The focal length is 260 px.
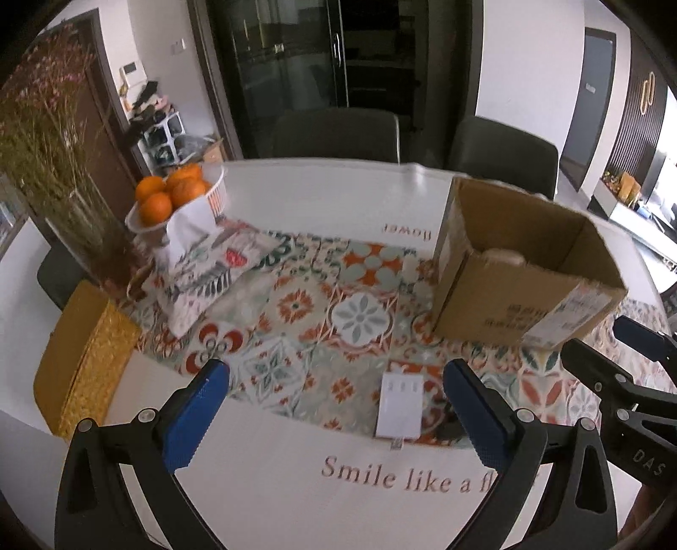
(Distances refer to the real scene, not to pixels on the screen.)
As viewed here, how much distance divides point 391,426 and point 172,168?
2.005 m

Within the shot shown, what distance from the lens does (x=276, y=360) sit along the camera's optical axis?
32.3 cm

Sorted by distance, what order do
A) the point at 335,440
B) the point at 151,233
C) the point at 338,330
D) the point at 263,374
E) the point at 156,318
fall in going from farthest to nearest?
the point at 151,233 → the point at 156,318 → the point at 338,330 → the point at 263,374 → the point at 335,440

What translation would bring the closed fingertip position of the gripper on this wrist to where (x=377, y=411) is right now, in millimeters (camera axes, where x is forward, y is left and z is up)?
(144, -49, -108)

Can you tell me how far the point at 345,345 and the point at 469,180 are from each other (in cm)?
26.7

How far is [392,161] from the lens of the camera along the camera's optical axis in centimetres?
62.2

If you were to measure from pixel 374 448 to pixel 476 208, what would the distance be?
32.7 cm

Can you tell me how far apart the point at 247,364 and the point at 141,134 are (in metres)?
1.924

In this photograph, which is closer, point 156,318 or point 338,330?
point 338,330

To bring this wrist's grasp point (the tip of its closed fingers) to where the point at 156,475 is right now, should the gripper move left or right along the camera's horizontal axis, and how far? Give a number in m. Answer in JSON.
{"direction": "left", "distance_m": 0.046}

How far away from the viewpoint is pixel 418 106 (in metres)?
1.251

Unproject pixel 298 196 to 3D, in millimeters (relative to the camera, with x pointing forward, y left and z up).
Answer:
(533, 79, 195)

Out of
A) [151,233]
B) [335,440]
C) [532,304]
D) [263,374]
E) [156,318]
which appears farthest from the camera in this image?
[151,233]

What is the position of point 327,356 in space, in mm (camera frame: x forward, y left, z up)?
(321, 11, -86)

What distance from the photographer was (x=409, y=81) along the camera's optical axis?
5.941ft

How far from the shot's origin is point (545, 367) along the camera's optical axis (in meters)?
0.271

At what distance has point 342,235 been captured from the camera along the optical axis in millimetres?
448

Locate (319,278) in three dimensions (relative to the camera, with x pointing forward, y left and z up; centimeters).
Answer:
(39.6, 2.4, 1.4)

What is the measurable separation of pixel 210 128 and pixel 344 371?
186.5cm

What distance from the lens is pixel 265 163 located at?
65.4 centimetres

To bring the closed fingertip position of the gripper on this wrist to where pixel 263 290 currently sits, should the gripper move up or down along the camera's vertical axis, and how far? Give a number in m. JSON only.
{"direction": "up", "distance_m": 0.031}

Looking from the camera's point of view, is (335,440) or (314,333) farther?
(314,333)

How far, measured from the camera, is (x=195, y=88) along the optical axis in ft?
3.770

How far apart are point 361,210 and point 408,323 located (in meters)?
0.252

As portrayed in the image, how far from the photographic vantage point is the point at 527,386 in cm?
26.2

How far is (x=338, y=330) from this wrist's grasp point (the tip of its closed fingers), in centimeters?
21.2

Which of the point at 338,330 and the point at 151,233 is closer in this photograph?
the point at 338,330
